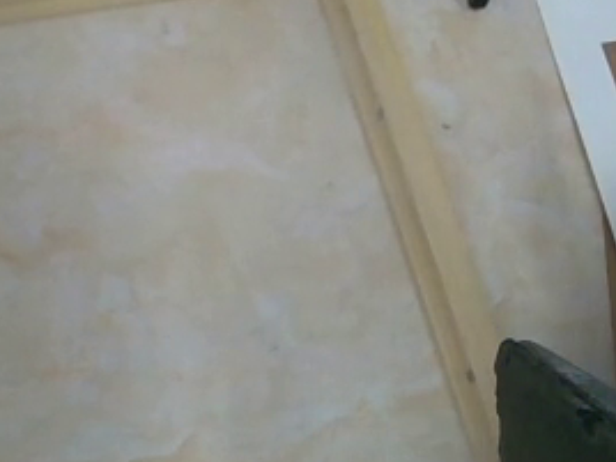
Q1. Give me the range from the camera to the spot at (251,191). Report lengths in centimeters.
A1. 43.1 centimeters.

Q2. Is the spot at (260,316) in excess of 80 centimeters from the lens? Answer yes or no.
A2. No.

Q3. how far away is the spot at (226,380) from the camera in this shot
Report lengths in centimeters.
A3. 39.6 centimeters.

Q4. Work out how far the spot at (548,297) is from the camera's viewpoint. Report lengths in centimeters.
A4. 43.8 centimeters.

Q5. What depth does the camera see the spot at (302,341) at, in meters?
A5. 0.409 meters.

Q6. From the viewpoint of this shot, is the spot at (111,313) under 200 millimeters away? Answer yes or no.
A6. No.

